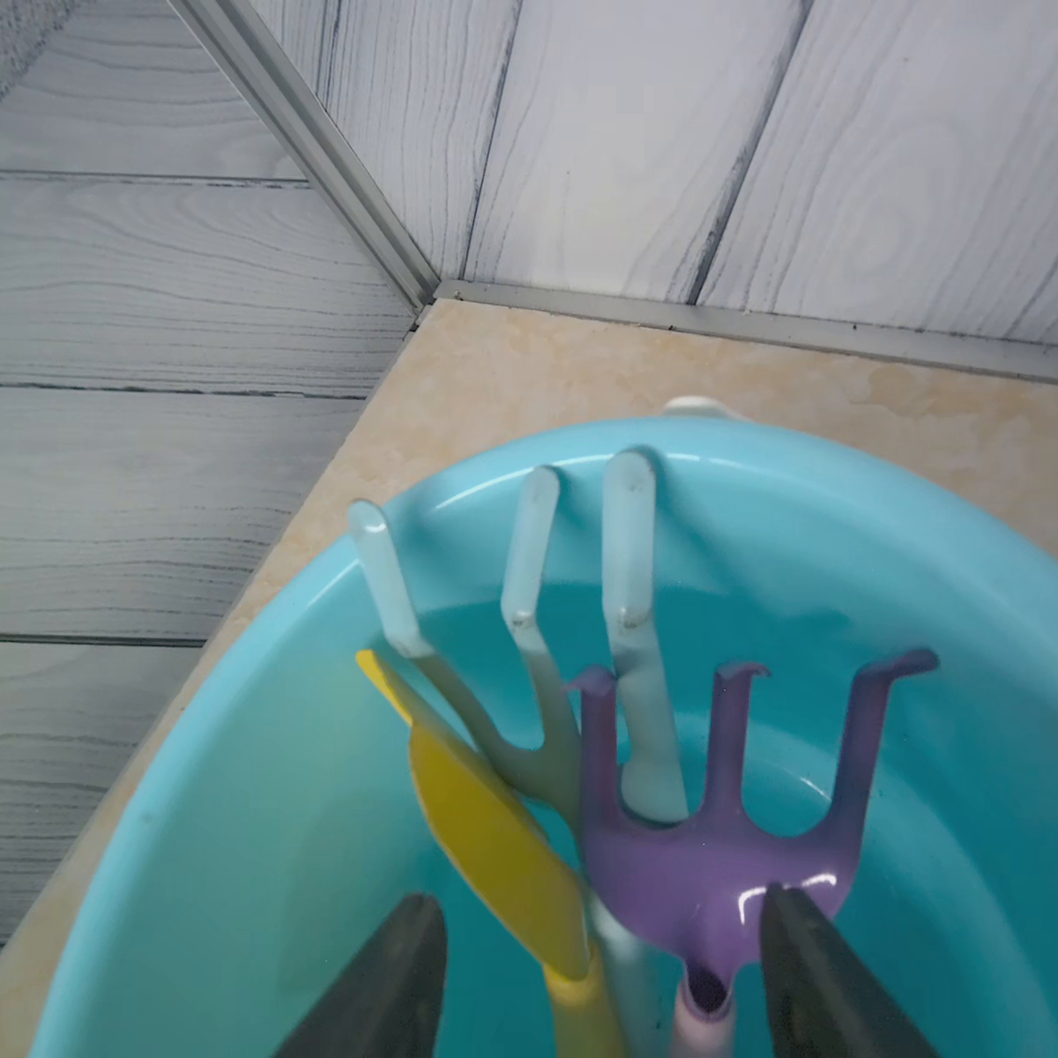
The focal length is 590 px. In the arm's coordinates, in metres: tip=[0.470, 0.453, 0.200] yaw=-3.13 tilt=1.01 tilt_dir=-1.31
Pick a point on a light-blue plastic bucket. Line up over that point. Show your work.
Light-blue plastic bucket: at (962, 642)
Going straight down, the gripper lands at: (762, 907)
Offset right in the picture: about 0.062 m
Offset up in the picture: about 0.039 m
Picture right, in the arm's axes = (cos(yaw), sin(yaw)) = (cos(-3.13), sin(-3.13)) = (-1.000, -0.012)
Picture up, in the arm's axes = (-sin(yaw), cos(yaw)) = (0.012, -1.000)
Move = offset right * picture right + offset up * picture up = 0.062 * (-1.000, -0.012) + 0.039 * (0.012, -1.000) = (-0.062, -0.040) m
New position = tip + move = (0.470, 0.453) + (-0.062, -0.040) = (0.408, 0.413) m
Distance to move = sqrt((-0.062)^2 + (-0.040)^2) = 0.074 m
Lined up before moving (within 0.02 m)? 0.074 >= 0.02, so no
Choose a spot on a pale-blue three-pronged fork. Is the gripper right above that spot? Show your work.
Pale-blue three-pronged fork: at (632, 548)
Going straight down, the gripper lands at: (762, 907)
Offset right in the picture: about 0.007 m, after correcting for the viewing angle (in raw pixels, the point is left of the landing spot)
Offset up in the picture: about 0.057 m
Picture right, in the arm's axes = (cos(yaw), sin(yaw)) = (cos(-3.13), sin(-3.13)) = (-1.000, -0.012)
Picture up, in the arm's axes = (-sin(yaw), cos(yaw)) = (0.012, -1.000)
Move = offset right * picture right + offset up * picture up = 0.007 * (-1.000, -0.012) + 0.057 * (0.012, -1.000) = (-0.006, -0.057) m
New position = tip + move = (0.470, 0.453) + (-0.006, -0.057) = (0.464, 0.396) m
Distance to move = sqrt((-0.006)^2 + (-0.057)^2) = 0.057 m
Lined up (within 0.02 m)? 0.057 >= 0.02, so no
